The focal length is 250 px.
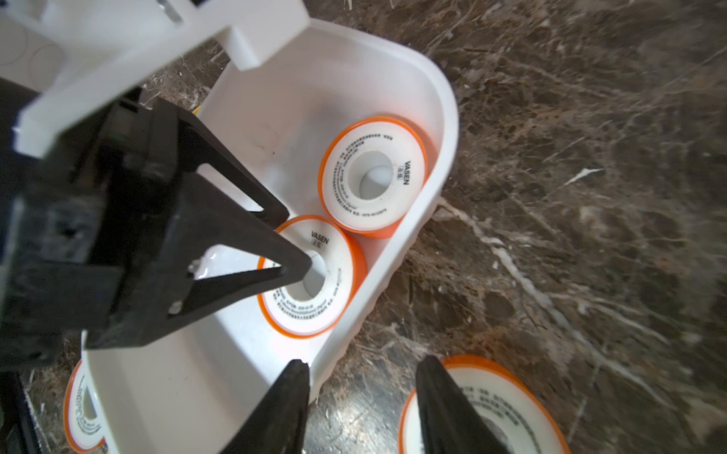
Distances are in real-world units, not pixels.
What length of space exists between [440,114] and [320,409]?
178mm

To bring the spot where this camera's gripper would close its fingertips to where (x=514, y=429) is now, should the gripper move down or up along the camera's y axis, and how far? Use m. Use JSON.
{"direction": "down", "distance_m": 0.034}

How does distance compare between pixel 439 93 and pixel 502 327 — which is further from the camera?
pixel 502 327

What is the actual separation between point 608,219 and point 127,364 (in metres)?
0.303

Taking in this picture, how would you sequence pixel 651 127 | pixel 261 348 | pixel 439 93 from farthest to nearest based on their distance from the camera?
pixel 261 348 → pixel 651 127 → pixel 439 93

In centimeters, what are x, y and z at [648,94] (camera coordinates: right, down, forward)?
(15.8, -6.7, 14.0)

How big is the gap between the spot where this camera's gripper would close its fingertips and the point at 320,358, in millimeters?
22

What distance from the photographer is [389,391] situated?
0.505 feet

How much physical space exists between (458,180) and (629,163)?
0.282 feet

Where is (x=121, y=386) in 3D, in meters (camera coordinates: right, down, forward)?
(-0.150, 0.093, 0.158)

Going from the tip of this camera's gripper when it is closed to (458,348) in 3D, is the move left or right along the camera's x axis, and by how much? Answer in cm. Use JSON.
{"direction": "right", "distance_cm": 5.5}

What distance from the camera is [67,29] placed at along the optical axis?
0.061 m

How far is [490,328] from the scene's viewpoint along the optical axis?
143mm

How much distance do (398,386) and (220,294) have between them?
112mm

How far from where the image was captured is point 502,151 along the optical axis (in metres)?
0.161

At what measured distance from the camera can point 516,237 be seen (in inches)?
5.81

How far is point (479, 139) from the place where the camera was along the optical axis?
16.7 centimetres

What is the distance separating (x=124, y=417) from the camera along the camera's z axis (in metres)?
0.147

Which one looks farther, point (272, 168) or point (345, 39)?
point (272, 168)

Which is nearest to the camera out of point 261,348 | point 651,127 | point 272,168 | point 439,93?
point 439,93

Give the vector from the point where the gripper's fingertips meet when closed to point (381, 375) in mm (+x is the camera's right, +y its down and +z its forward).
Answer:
(11, 36, 62)

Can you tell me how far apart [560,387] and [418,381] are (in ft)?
0.287

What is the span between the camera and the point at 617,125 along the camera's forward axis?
142 mm

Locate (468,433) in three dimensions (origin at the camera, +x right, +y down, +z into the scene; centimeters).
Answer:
(2.5, 4.6, 6.0)

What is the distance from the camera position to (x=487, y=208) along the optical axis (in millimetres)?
157
